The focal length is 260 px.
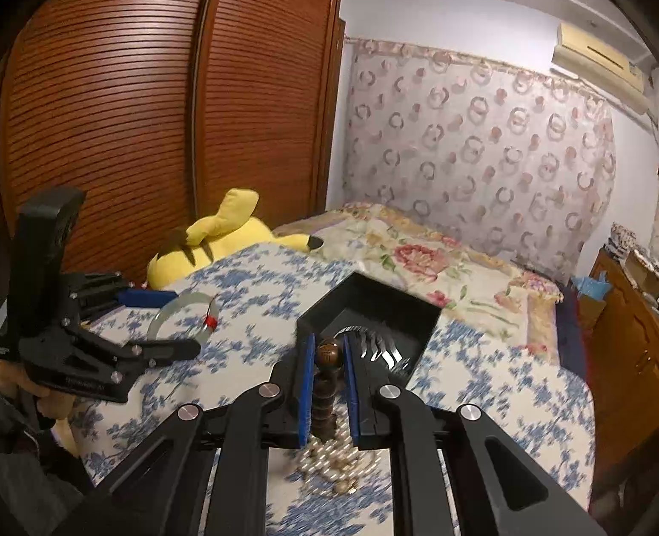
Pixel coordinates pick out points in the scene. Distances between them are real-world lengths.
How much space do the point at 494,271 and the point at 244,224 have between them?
1.132 meters

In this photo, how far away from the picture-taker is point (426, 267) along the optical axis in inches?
42.38

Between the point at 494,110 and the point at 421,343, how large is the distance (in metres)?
1.987

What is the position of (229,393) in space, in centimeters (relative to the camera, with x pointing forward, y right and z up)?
(23.7, -10.4, -13.0)

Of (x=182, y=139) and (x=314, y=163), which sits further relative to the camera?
(x=314, y=163)

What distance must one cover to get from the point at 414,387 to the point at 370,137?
2187 mm

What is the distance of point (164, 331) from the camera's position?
29.5cm

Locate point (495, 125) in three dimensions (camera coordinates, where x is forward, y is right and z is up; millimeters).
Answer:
(1434, 1218, 1054)

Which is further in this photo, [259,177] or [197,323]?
[259,177]

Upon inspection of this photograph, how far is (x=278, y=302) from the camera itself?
37.2 cm

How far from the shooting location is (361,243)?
1.178 m

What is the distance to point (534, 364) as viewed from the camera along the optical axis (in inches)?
11.02

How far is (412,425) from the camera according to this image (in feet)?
0.198

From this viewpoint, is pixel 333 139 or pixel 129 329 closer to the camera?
pixel 129 329

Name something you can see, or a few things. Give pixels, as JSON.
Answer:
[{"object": "wooden louvred wardrobe", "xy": [118, 116]}, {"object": "dark wooden bead bracelet", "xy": [328, 359]}]

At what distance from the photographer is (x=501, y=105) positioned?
1.334 m

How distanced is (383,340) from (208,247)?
55.0 cm

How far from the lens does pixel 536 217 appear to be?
149.8 centimetres
